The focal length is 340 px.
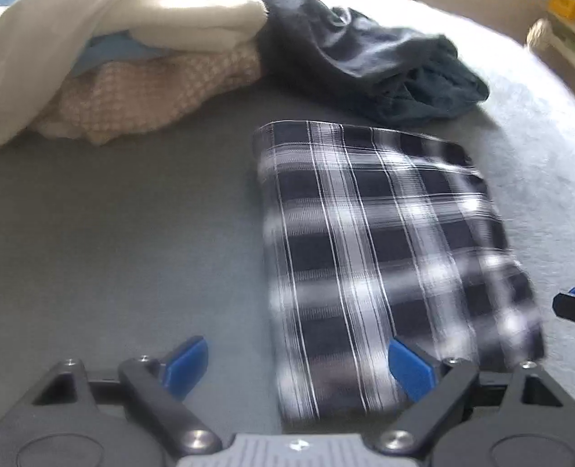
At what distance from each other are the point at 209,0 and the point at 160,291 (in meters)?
0.299

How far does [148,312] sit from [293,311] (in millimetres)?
113

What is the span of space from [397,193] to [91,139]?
12.77 inches

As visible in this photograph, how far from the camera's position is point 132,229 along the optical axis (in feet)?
0.916

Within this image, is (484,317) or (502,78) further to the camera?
(502,78)

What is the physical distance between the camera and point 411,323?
22.4 centimetres

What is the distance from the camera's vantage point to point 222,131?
34.9cm

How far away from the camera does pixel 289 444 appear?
0.186ft

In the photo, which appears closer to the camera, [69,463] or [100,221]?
[69,463]

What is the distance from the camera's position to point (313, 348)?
0.215m

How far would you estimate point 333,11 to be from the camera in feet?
1.209

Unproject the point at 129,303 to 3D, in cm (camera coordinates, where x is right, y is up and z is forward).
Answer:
(-12.5, -5.3, 24.4)

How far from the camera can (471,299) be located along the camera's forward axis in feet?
0.770

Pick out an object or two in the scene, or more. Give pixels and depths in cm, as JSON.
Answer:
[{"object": "black-and-white plaid garment", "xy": [380, 247], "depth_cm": 24.9}]

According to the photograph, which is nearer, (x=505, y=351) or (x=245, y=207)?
(x=505, y=351)

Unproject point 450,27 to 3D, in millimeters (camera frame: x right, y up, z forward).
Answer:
(399, 530, 668)

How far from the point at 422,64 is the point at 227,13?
0.778 feet

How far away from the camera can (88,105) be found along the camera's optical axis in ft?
0.992
